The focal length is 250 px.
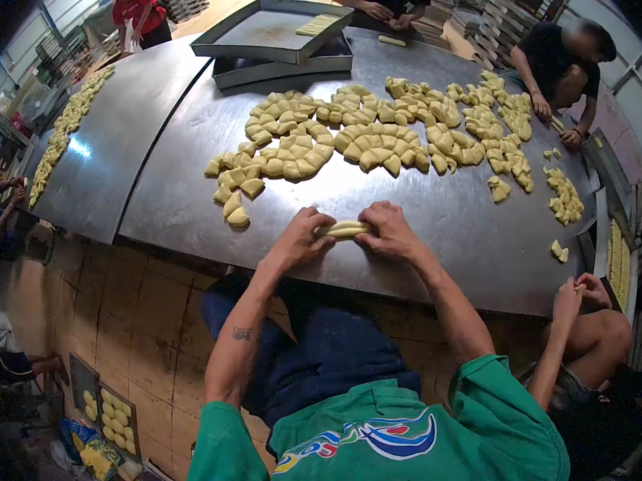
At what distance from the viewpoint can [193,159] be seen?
52.7 cm

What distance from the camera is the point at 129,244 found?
1172 mm

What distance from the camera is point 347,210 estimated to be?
1.593 ft

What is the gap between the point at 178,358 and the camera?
1.186 metres

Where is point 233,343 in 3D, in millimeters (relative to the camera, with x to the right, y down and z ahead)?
(-130, 151, 324)

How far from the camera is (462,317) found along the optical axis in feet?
1.067

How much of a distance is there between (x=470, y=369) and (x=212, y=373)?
37.4 centimetres

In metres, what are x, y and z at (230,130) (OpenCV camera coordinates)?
(-0.227, -0.278, 0.549)

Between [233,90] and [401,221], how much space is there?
0.589m

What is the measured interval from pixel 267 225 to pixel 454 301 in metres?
0.364

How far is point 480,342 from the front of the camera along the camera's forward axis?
0.307 meters

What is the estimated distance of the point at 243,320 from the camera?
33.9 centimetres

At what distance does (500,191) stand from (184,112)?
34.83 inches

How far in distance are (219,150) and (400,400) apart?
66.3 centimetres

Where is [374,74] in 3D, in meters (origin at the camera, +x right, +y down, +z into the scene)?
(0.158, -0.503, 0.609)

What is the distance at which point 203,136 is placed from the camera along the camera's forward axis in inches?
21.35

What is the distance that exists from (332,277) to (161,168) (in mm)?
512

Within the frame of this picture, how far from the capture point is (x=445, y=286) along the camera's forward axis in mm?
349

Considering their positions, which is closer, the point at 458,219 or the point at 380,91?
the point at 458,219

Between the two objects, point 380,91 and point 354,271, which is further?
point 380,91
